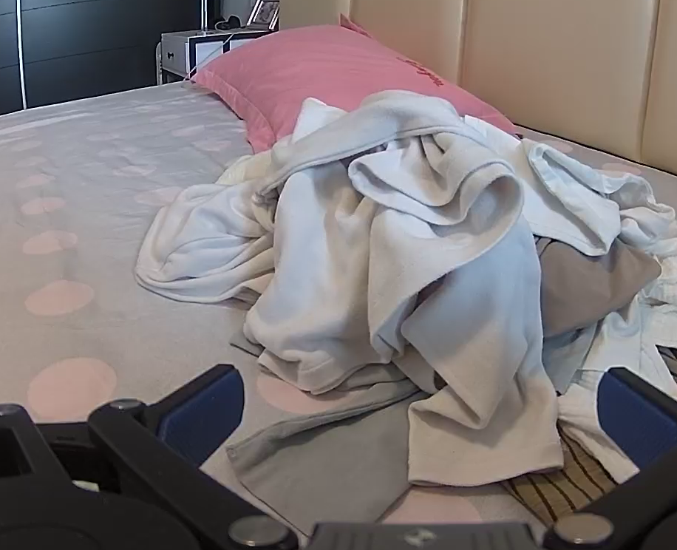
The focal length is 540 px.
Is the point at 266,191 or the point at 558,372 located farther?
the point at 266,191

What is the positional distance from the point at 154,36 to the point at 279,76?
170.4cm

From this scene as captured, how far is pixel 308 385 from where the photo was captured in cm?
37.5

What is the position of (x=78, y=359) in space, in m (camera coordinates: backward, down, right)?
(-0.411, 0.069, -0.211)

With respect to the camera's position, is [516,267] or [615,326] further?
[615,326]

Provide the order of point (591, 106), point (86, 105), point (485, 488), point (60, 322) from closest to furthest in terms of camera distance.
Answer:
1. point (485, 488)
2. point (60, 322)
3. point (591, 106)
4. point (86, 105)

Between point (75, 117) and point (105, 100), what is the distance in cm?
21.7

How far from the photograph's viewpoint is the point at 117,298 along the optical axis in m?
0.50

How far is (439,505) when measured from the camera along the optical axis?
0.29 meters

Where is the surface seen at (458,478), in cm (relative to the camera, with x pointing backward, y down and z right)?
(-29.6, 11.7, 6.5)

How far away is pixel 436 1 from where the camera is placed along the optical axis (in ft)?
3.86

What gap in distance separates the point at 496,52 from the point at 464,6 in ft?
0.46

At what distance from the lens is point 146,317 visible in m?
0.47

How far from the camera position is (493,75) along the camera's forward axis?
3.616 ft

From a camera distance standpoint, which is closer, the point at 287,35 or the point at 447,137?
the point at 447,137

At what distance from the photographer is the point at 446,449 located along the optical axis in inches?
12.31

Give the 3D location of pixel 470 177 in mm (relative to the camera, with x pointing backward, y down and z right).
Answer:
(-304, -55, 74)

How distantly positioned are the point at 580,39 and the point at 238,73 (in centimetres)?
76.2

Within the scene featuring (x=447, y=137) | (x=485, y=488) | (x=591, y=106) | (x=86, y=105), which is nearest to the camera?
(x=485, y=488)

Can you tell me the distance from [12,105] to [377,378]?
2475 millimetres

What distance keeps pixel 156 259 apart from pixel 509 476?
38.6cm

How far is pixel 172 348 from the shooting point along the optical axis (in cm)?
42.9

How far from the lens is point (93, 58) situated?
7.431 ft
